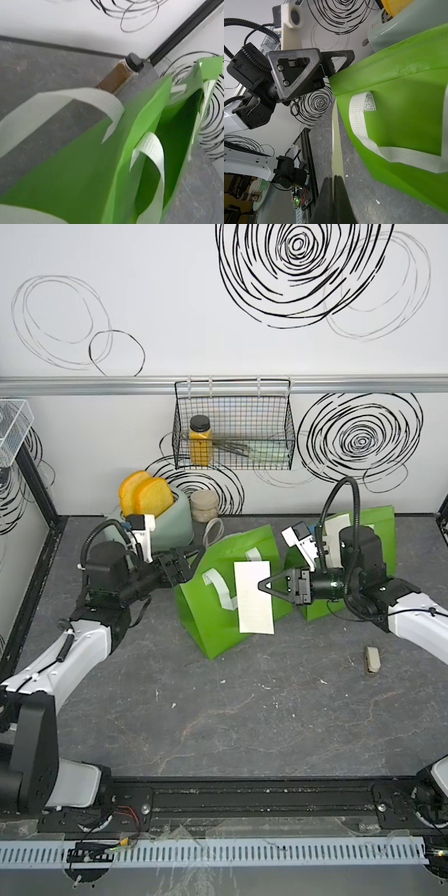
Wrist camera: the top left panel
Is it the spot at x=185, y=197 or the spot at x=31, y=87 that's closer to the camera? Answer: the spot at x=31, y=87
Find the difference in distance from the camera, the spot at x=145, y=19 versus the spot at x=93, y=21. Answer: ~9.8 cm
Let me know the depth of the spot at x=118, y=31. Answer: ~70.9 cm
Relative to the camera, is the spot at x=104, y=16 nearer than the spot at x=15, y=17? Answer: no
